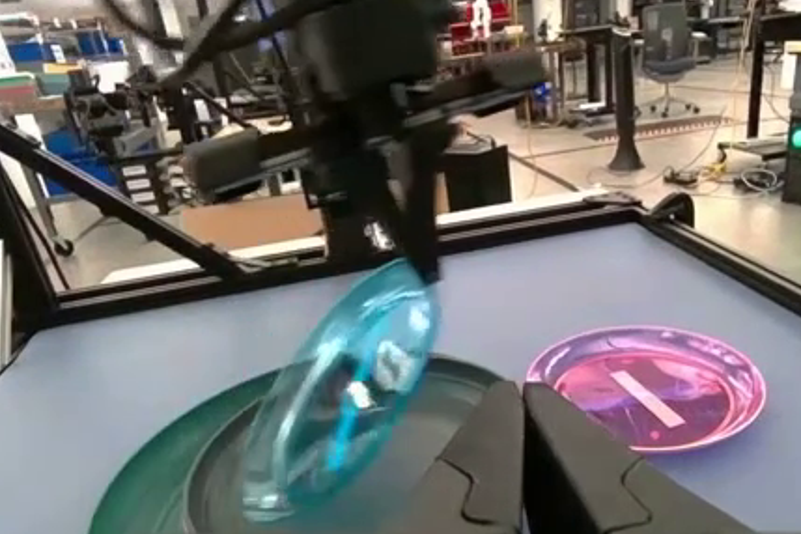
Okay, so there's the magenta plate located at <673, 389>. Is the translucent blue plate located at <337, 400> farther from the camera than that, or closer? closer
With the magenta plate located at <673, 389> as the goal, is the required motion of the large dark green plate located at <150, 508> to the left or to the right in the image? right
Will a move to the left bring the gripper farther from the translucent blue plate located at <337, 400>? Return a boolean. false
